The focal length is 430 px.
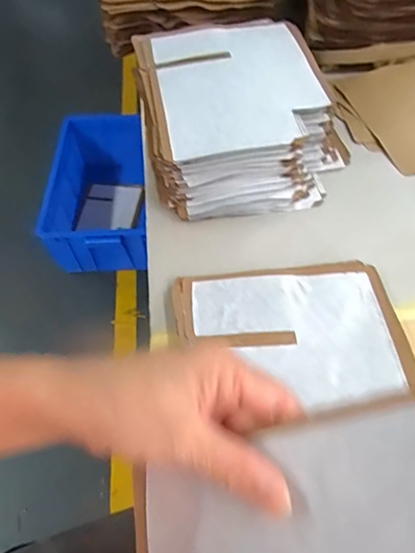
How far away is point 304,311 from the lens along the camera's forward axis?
0.407 m

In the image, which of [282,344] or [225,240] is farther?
[225,240]

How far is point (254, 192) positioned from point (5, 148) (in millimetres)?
1840

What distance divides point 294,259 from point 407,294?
0.117 metres

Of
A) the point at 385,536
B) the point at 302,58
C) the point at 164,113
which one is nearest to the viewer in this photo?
the point at 385,536

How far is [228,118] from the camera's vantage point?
45.0 cm

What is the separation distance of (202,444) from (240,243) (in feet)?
0.940

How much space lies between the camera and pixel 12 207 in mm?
2189

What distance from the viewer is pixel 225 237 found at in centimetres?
47.2

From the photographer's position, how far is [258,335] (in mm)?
394

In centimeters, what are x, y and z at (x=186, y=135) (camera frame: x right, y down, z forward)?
(-2.1, -14.2, 43.3)

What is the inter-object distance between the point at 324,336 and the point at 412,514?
0.215m

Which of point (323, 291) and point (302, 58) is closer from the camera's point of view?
point (323, 291)

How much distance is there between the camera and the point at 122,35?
652 millimetres

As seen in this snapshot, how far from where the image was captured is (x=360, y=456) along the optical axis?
8.04 inches

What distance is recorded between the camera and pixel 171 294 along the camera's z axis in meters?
0.425

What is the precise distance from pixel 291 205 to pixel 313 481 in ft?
1.117

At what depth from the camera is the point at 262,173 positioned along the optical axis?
1.521ft

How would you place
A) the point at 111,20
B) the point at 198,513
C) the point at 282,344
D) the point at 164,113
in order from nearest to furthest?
1. the point at 198,513
2. the point at 282,344
3. the point at 164,113
4. the point at 111,20

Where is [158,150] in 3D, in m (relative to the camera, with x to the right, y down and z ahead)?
(-0.049, -0.128, 0.436)

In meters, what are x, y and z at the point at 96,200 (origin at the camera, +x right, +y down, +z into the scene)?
(-0.387, -0.266, 1.508)

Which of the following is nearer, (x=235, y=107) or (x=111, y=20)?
(x=235, y=107)

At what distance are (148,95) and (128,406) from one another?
38.7cm
